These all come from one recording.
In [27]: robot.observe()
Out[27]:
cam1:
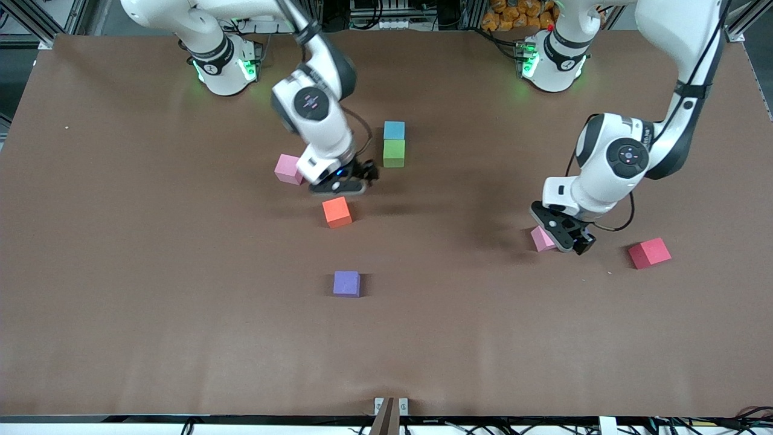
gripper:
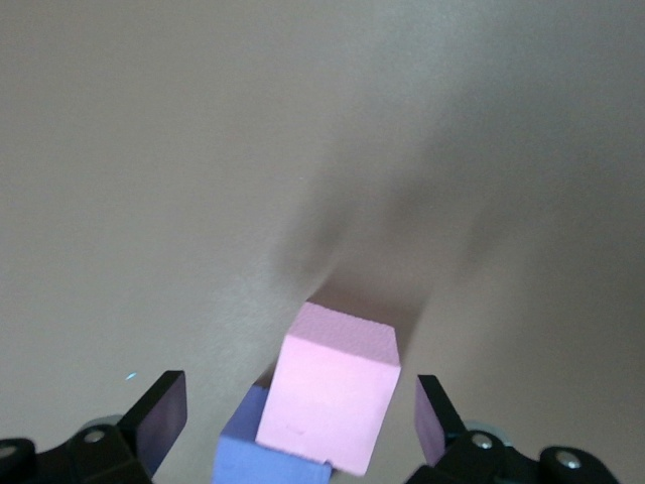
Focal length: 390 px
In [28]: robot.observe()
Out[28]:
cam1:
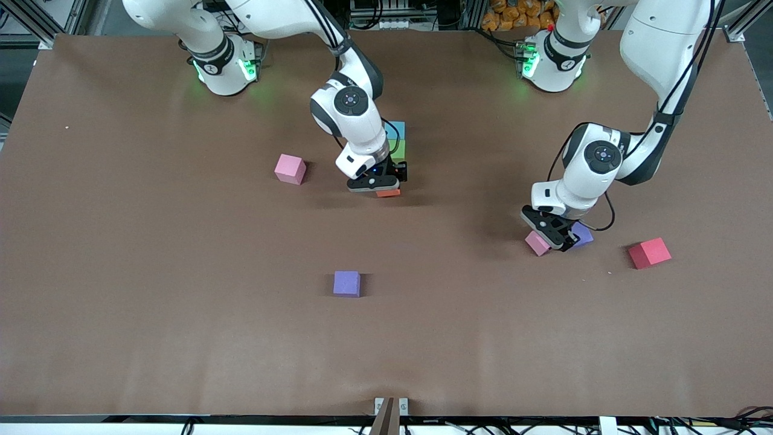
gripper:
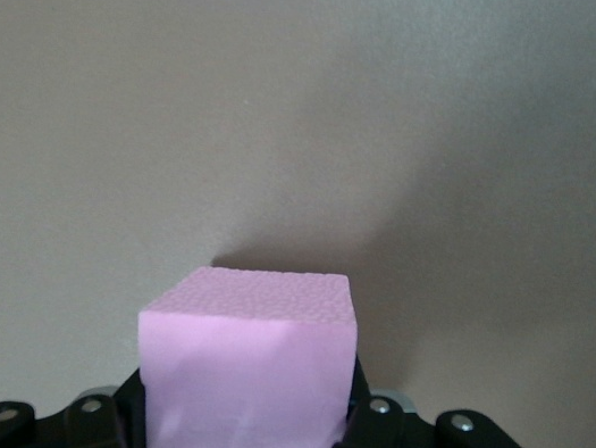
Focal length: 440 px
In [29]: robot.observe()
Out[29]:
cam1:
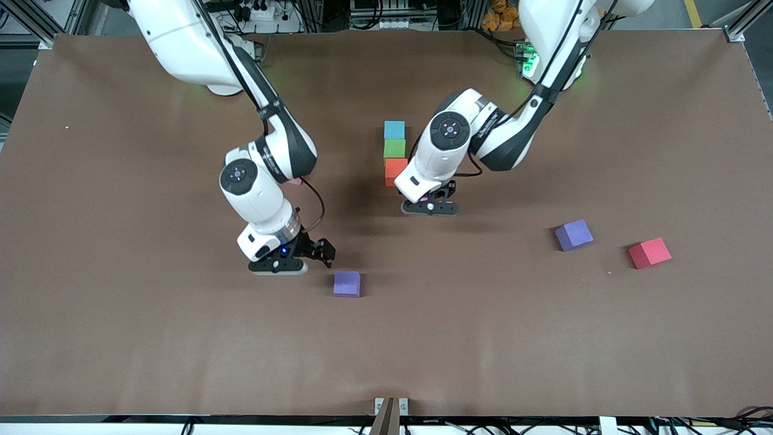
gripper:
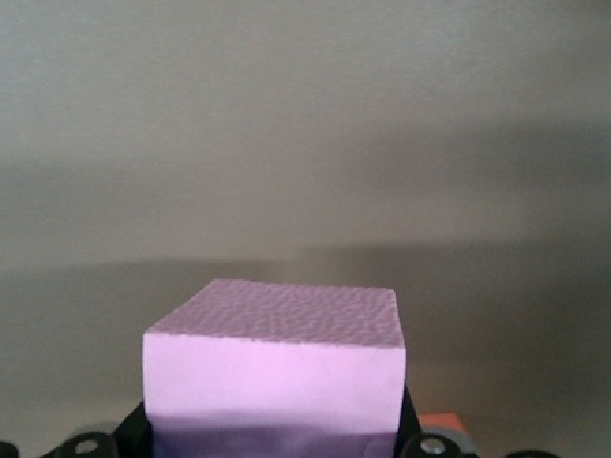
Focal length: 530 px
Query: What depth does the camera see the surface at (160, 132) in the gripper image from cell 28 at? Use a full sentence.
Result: The surface at (160, 132) in the gripper image from cell 28 lies at roughly 18.5 centimetres from the camera.
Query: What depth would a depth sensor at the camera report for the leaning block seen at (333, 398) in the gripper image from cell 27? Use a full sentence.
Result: The camera sees the leaning block seen at (333, 398) in the gripper image from cell 27 at a depth of 19.7 centimetres.
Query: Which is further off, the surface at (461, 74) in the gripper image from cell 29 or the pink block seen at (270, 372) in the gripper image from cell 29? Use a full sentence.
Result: Of the surface at (461, 74) in the gripper image from cell 29 and the pink block seen at (270, 372) in the gripper image from cell 29, the more remote from the camera is the surface at (461, 74) in the gripper image from cell 29.
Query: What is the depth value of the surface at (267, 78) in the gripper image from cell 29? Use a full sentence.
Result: The estimated depth of the surface at (267, 78) in the gripper image from cell 29 from the camera is 23.4 centimetres.
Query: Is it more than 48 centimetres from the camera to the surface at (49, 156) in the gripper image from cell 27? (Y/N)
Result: N
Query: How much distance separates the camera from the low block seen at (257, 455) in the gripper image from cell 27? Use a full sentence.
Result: The photo places the low block seen at (257, 455) in the gripper image from cell 27 at a depth of 20.5 centimetres.
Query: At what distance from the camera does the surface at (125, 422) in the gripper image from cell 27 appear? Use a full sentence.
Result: Judging by eye, the surface at (125, 422) in the gripper image from cell 27 is 11.5 centimetres from the camera.
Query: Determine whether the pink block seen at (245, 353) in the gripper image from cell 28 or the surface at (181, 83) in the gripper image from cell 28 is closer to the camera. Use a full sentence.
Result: Between the pink block seen at (245, 353) in the gripper image from cell 28 and the surface at (181, 83) in the gripper image from cell 28, the lens is nearest to the pink block seen at (245, 353) in the gripper image from cell 28.
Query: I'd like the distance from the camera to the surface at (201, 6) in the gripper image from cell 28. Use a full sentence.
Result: The surface at (201, 6) in the gripper image from cell 28 lies at roughly 17.9 centimetres from the camera.
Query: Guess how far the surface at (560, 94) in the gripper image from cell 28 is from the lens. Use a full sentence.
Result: The depth of the surface at (560, 94) in the gripper image from cell 28 is 16.5 centimetres.
